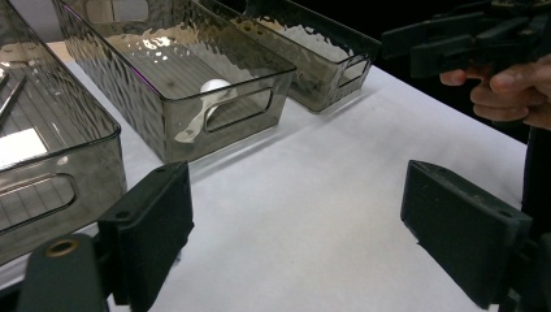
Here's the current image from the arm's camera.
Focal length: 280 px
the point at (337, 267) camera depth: 22.9 cm
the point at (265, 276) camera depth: 21.0 cm
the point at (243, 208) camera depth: 25.0 cm
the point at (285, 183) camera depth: 28.2 cm
